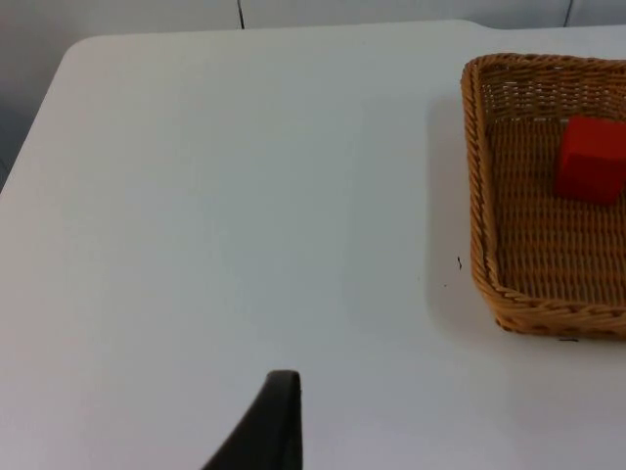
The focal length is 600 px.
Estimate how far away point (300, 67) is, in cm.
68.2
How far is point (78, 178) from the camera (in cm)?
57.4
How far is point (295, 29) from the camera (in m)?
0.732
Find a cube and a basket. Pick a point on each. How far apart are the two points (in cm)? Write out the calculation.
Cube: pixel (592, 159), depth ≈ 47.1 cm
Basket: pixel (474, 177), depth ≈ 46.3 cm
Difference across the image ≈ 9.4 cm
Depth difference = 47.1 − 46.3 = 0.8 cm
Total distance = √(difference across the image² + depth difference²) = √(9.4² + 0.8²) = 9.4 cm
